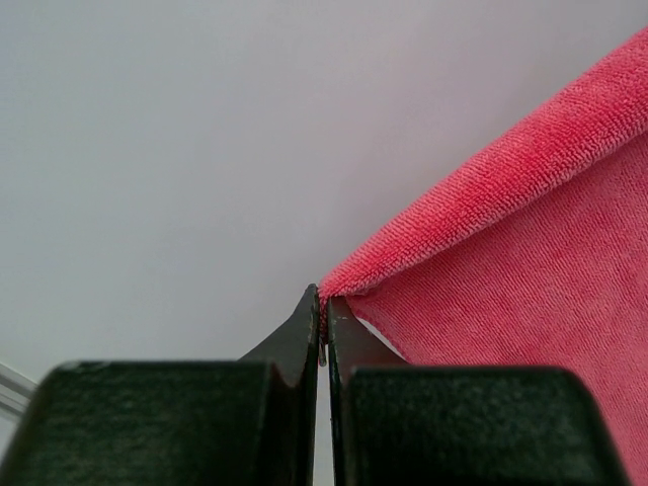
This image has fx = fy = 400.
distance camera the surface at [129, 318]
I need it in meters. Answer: about 0.435 m
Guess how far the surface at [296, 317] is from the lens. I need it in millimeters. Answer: about 112 mm
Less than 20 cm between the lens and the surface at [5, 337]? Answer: no
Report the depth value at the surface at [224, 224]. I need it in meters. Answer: about 0.401 m
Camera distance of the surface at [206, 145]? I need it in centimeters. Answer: about 36.3 cm
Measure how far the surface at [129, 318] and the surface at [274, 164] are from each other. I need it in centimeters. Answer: about 23.8 cm
